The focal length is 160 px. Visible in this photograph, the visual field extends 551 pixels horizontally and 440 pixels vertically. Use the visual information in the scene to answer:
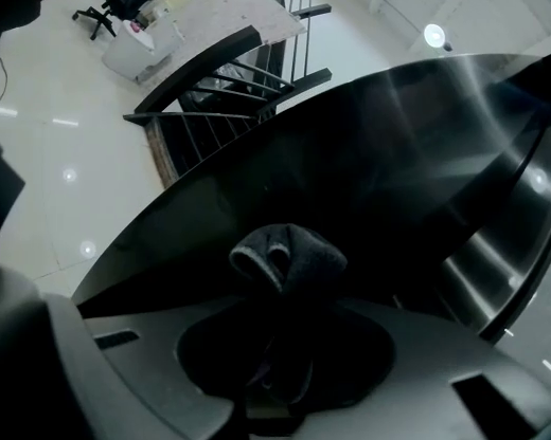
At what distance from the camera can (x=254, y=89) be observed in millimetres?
1752

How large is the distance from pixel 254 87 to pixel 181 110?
1352mm

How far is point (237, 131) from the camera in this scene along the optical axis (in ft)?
6.215

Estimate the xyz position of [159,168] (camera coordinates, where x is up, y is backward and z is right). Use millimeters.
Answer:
(413, -1141, -985)

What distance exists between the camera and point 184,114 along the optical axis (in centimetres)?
128.0

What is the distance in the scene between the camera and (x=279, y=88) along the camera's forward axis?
1.810 metres

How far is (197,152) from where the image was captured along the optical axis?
1.315 metres

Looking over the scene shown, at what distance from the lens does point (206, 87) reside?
119.6 cm

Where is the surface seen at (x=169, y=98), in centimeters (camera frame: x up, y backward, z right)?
(103.9, -102.8, -96.4)

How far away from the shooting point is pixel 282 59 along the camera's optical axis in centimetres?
190.7

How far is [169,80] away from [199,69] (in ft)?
0.963

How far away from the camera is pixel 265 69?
6.212ft

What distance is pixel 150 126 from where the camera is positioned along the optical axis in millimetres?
1078

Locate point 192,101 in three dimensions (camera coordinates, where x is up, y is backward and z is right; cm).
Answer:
(181.2, -193.1, -133.0)

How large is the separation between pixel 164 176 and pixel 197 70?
92.4 cm
